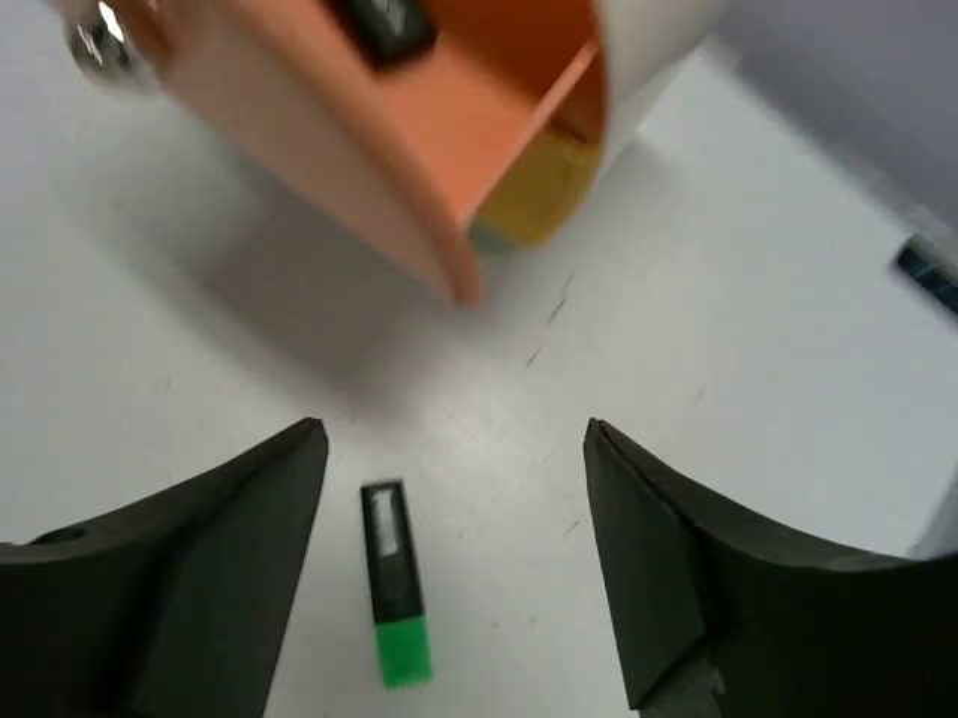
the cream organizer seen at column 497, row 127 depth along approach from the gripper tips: 9.9 centimeters
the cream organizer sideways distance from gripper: right by 1.2 centimeters
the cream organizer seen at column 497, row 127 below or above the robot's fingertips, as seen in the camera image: above
